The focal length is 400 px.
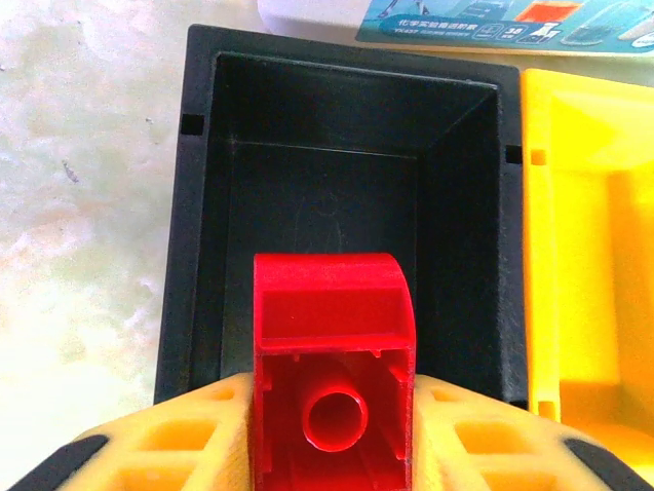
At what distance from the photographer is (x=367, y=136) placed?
0.196 meters

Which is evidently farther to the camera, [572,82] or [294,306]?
[572,82]

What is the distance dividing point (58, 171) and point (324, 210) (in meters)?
0.131

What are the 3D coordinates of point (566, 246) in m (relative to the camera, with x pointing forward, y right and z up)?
(0.228, 0.136, 0.000)

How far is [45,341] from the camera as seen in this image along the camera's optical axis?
18.4 cm

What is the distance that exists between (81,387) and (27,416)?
0.025 m

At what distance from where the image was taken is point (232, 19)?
0.703 ft

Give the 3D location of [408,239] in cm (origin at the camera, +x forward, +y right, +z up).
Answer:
(21.4, 4.3, 0.3)

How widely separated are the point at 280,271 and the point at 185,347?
5.2 centimetres

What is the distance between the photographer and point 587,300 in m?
0.226

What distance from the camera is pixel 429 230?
0.648ft

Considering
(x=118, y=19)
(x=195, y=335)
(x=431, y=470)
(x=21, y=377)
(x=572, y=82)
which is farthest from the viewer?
(x=118, y=19)

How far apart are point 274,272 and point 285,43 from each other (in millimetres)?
90

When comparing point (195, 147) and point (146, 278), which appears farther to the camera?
point (146, 278)

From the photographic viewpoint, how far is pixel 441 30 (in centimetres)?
19.9

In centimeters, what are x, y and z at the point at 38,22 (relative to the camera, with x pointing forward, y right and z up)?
(19.8, -14.3, 11.1)

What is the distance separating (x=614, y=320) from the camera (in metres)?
0.227

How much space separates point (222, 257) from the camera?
183mm

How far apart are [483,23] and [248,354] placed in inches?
7.73

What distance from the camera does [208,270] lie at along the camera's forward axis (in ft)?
0.475

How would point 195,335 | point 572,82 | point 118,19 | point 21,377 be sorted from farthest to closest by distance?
1. point 118,19
2. point 21,377
3. point 572,82
4. point 195,335

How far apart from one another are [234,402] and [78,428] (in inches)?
6.02

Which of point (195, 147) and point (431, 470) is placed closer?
point (431, 470)
